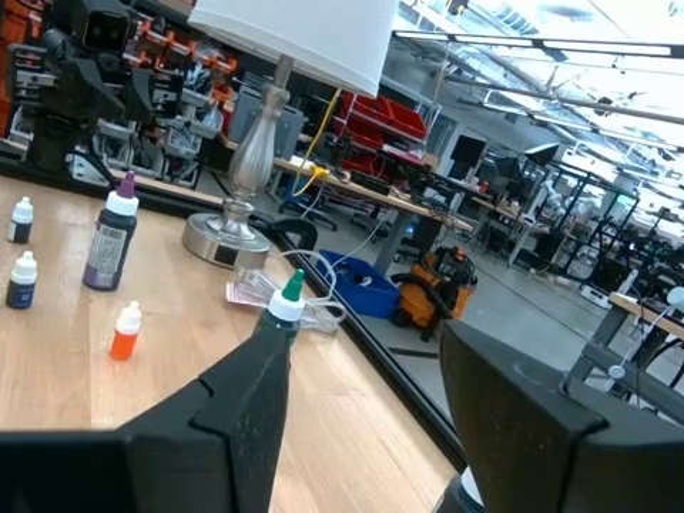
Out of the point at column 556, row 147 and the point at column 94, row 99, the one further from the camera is the point at column 556, row 147.
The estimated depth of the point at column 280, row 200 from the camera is 361cm.
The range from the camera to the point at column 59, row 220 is 54cm.
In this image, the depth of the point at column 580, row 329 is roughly 410cm.
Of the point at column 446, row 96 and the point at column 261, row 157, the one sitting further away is the point at column 446, row 96.
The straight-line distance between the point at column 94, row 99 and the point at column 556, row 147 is 509cm.
